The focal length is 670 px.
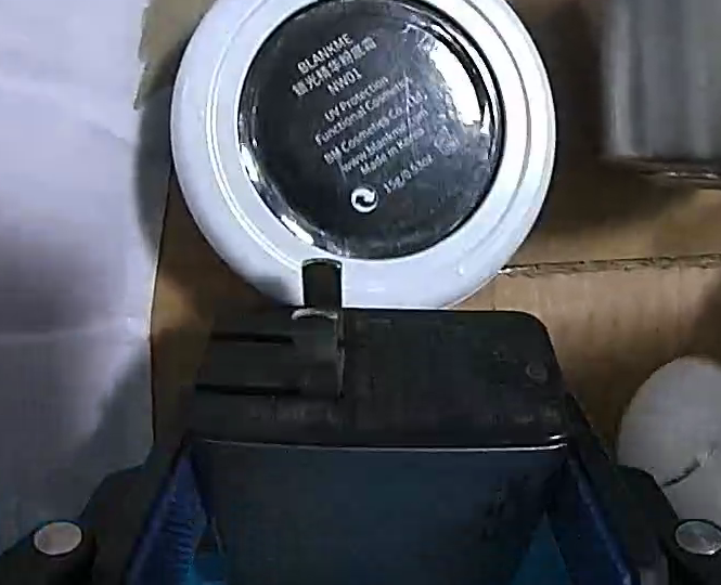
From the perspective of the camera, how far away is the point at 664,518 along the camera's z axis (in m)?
0.080

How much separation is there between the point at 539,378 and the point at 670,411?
5.7cm

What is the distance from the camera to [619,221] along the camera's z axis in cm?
15.1

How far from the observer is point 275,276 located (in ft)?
0.349

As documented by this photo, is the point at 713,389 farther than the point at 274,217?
Yes

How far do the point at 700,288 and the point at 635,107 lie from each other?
0.073m

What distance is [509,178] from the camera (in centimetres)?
11.0

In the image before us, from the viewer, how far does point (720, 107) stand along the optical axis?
96 millimetres

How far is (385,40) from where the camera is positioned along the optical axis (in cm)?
10.3

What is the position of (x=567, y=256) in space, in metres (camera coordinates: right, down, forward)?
(0.048, -0.008, 0.150)

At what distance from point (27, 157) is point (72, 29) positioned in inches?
0.87

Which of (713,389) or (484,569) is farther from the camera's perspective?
(713,389)

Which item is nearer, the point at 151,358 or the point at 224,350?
the point at 224,350

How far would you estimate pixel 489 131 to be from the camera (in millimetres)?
109

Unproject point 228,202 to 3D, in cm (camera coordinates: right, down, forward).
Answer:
(-2.1, -1.4, 10.2)

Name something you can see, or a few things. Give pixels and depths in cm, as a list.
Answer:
- dark grey rectangular power adapter (380, 472): 9.4 cm

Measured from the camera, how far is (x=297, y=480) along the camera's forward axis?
0.096 metres

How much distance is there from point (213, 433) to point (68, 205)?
4.6 cm
